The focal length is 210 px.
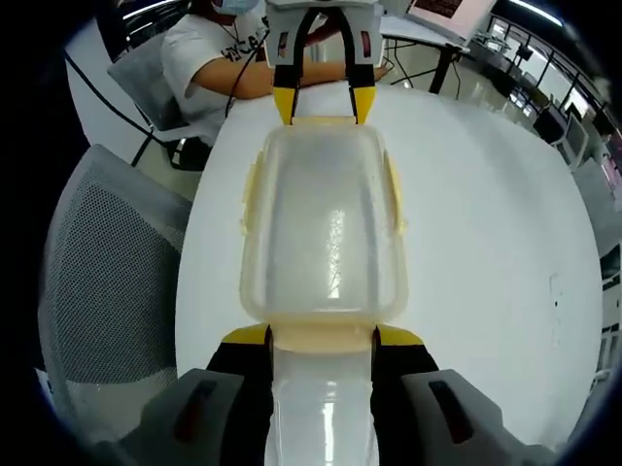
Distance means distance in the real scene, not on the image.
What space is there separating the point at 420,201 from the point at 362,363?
0.197m

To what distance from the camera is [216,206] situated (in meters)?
0.240

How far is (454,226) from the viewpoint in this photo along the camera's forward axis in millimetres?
218

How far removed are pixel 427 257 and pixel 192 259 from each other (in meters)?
0.272

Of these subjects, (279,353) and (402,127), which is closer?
(279,353)

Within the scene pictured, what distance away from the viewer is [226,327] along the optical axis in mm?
185

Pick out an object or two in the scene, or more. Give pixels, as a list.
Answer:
- side latches (396, 199)

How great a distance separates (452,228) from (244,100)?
436 millimetres

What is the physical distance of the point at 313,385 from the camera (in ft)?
0.530

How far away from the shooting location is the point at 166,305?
22.3 cm

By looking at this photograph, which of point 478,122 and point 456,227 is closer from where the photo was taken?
point 456,227

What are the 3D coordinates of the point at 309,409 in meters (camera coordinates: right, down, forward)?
(-0.009, 0.172, 0.151)

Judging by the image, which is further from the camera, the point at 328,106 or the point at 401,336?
the point at 328,106

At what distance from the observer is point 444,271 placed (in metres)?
0.199

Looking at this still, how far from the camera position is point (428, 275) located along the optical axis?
0.651 ft

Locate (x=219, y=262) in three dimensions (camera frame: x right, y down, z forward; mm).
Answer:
(-112, 30, 212)

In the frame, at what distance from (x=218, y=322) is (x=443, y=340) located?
0.794 feet

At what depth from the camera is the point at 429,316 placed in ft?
0.596
